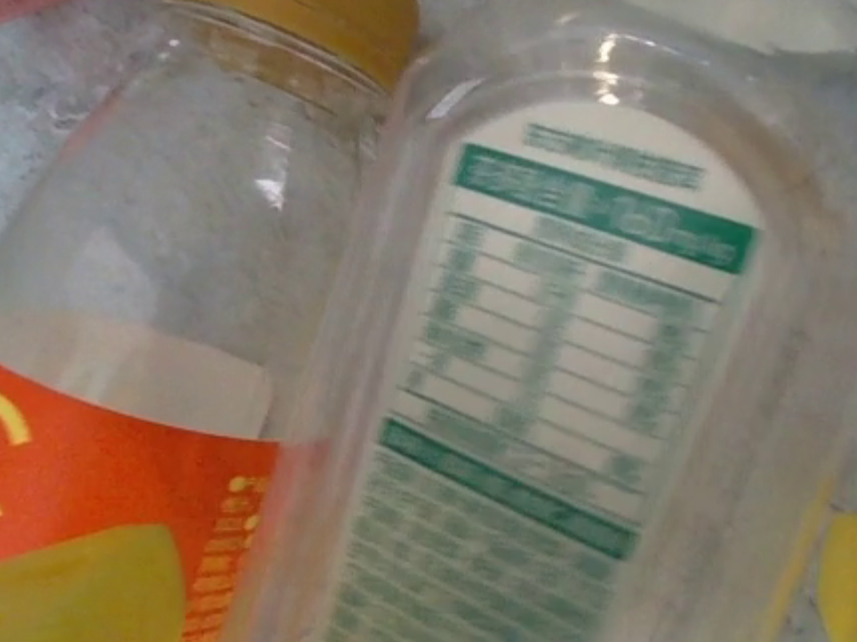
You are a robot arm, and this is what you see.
<question>A curtain drawn across the picture starting from the left side would cover which first, the green label located at [610, 385] or the orange-labelled bottle located at [88, 441]? Format: JSON</question>
<answer>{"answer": "the orange-labelled bottle"}</answer>
<question>If I stand where the camera is, which way do I move my hand to go from the green label located at [610, 385] to the orange-labelled bottle located at [88, 441], right or left? Format: JSON</question>
<answer>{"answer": "left"}</answer>
